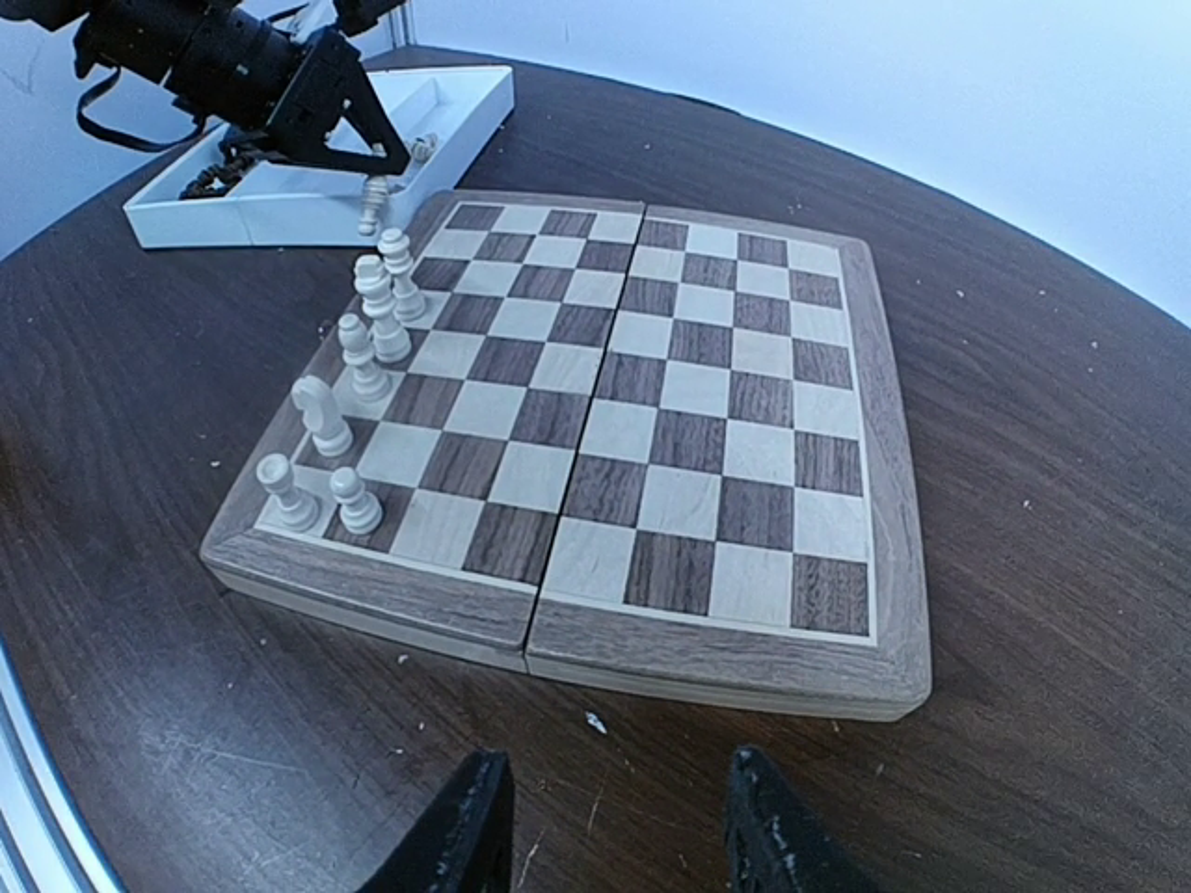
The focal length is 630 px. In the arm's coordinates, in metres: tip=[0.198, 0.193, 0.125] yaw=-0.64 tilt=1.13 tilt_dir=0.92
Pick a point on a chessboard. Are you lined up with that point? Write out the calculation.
Chessboard: at (629, 454)
Going straight down, the gripper lands at: (611, 840)
Offset right in the picture ≈ 0.008 m
Offset up in the picture ≈ 0.143 m
Picture right, in the arm's axes = (cos(yaw), sin(yaw)) = (cos(-0.64), sin(-0.64)) = (0.802, -0.597)
Picture up, in the arm's axes = (-sin(yaw), cos(yaw)) = (0.597, 0.802)
Move = offset right × picture right + offset up × picture up = 0.008 × (0.802, -0.597) + 0.143 × (0.597, 0.802) = (0.092, 0.110) m
Target = tip + move = (0.198, 0.193) + (0.092, 0.110) = (0.290, 0.303) m
Distance to move = √(0.092² + 0.110²) = 0.143 m
Lined up (within 0.02 m)? 0.143 ≥ 0.02, so no
